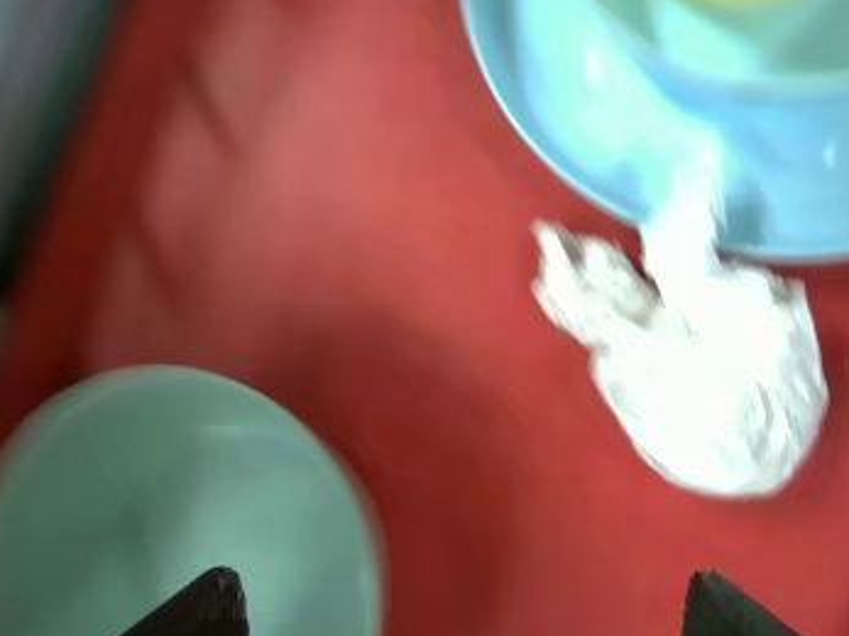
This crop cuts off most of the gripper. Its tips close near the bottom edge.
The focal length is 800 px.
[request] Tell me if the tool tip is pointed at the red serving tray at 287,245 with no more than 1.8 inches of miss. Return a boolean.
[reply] false
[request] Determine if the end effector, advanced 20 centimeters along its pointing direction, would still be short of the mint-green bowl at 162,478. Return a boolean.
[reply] false
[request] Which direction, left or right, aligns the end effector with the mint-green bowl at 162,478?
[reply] left
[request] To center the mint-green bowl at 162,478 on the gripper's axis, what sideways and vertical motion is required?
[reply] left 9.4 centimeters, down 7.7 centimeters
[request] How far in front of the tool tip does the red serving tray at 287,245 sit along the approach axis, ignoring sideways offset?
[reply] approx. 17.4 centimeters
